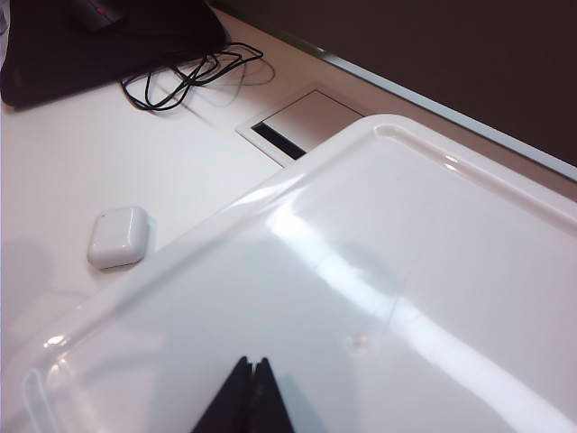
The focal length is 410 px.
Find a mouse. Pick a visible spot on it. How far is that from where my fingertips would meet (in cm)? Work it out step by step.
Where the fingertips would meet: at (255, 374), depth ≈ 9.6 cm
Mouse: at (95, 15), depth ≈ 57.5 cm
Ahead = object depth − fingertip depth = 57.5 − 9.6 = 47.9 cm
Right of the fingertips ≈ -26.8 cm
Down from the fingertips ≈ -31.6 cm
Distance = √(ahead² + right² + down²) = √(47.9² + (-26.8)² + (-31.6)²) = 63.3 cm
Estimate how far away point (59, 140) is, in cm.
45.9
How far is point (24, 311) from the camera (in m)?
0.315
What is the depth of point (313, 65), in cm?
50.4
